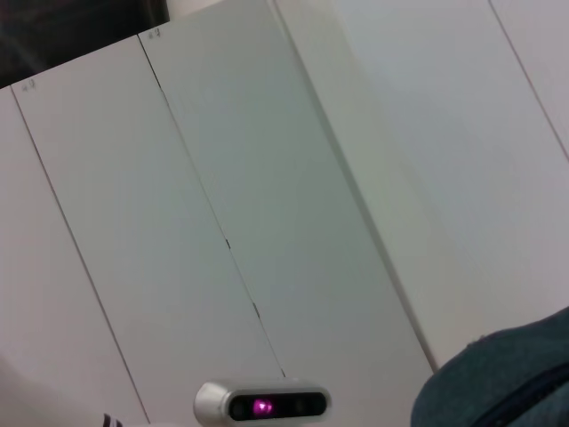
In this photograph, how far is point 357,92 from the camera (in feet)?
3.656

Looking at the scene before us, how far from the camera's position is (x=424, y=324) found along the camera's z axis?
4.256 ft

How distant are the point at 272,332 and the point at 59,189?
2.253ft

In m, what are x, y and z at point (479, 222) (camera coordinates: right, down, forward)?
(0.299, 0.012, 0.856)

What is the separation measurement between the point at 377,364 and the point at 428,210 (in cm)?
54.5

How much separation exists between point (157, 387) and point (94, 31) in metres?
3.768

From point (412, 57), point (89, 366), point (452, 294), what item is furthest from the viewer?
point (89, 366)

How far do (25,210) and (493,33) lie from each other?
1.252 metres

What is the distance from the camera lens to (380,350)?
4.573 feet

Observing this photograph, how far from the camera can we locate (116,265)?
4.675ft

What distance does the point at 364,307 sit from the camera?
1.409m

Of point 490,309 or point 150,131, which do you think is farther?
point 150,131

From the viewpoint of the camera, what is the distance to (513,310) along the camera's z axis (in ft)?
2.844

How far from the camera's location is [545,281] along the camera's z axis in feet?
2.468

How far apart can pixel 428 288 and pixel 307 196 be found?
43.2 centimetres

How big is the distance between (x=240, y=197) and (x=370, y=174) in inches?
15.44

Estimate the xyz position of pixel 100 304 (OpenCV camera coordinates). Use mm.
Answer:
(-495, 233, 1412)

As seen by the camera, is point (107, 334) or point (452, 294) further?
point (107, 334)

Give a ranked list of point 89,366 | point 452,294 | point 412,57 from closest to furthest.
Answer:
point 412,57 → point 452,294 → point 89,366

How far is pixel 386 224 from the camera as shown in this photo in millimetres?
1260

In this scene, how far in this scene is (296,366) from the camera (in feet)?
4.551

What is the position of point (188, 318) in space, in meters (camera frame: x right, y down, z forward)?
(-0.265, 0.269, 1.404)

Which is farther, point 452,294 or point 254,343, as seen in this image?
point 254,343
